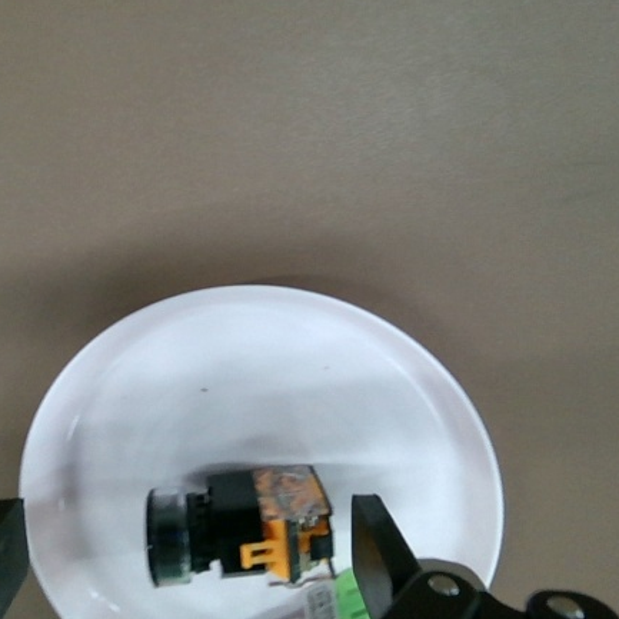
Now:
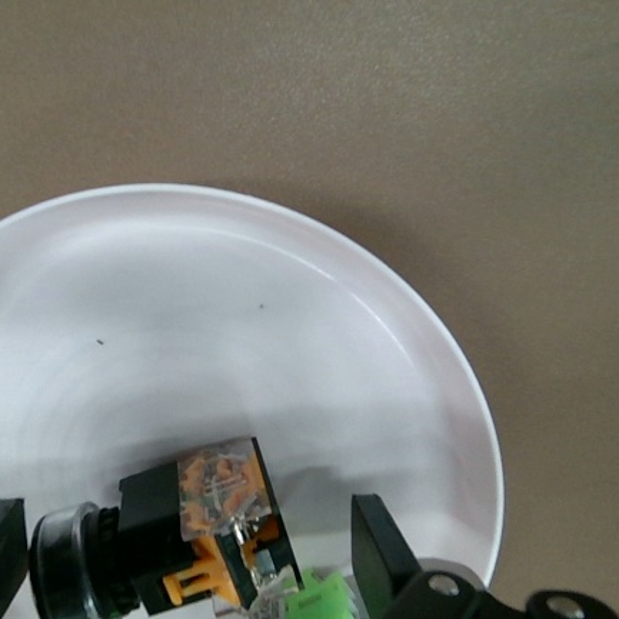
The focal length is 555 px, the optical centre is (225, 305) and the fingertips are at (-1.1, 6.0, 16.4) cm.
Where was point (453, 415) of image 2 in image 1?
[464, 446]
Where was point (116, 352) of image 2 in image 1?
[215, 397]
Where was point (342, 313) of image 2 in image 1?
[383, 374]
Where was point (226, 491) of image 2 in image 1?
[292, 495]
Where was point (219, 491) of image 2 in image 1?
[286, 495]
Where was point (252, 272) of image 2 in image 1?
[318, 344]
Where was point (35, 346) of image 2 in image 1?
[154, 390]
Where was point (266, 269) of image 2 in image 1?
[329, 342]
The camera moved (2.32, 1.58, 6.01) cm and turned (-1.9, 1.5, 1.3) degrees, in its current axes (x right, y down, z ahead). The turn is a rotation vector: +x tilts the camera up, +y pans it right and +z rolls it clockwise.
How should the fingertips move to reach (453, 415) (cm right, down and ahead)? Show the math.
In image 1: (464, 446)
Lens distortion: small
Without the rotation = (464, 446) rotated by (1.9, -1.5, -1.3) degrees = (448, 420)
Parallax in x = 448 - 453 = -5 px, too small to triangulate
Depth by eye ≈ 15.2 cm
Right of the camera = (x - centre x) * depth / focal length = (453 - 225) * 15.2 / 555 = 6.2 cm
Down from the camera = (y - centre y) * depth / focal length = (415 - 305) * 15.2 / 555 = 3.0 cm
From the fingertips = (right, down, depth) - fingertips = (6.2, 3.0, 15.2) - (-1.1, 6.0, 16.4) = (7.3, -3.0, -1.2) cm
Would the fingertips close on that exact spot? no
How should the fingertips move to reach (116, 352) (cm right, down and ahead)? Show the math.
In image 1: (215, 397)
Lens distortion: small
Without the rotation = (215, 397) rotated by (1.9, -1.5, -1.3) degrees = (202, 379)
Parallax in x = 202 - 116 = 86 px
Pixels from centre = 202 - 225 = -23 px
Depth = (focal length * move right - pixels from centre * move ahead) / parallax = (555 * 2.32 - (-23) * 6.01) / 86 = (1287.6 - (-138.23)) / 86 = 1425.83 / 86 = 16.6 cm
Right of the camera = (x - centre x) * depth / focal length = (116 - 225) * 16.6 / 555 = -3.3 cm
Down from the camera = (y - centre y) * depth / focal length = (352 - 305) * 16.6 / 555 = 1.4 cm
From the fingertips = (right, down, depth) - fingertips = (-3.3, 1.4, 16.6) - (-1.1, 6.0, 16.4) = (-2.2, -4.6, 0.2) cm
Would the fingertips close on that exact spot? no
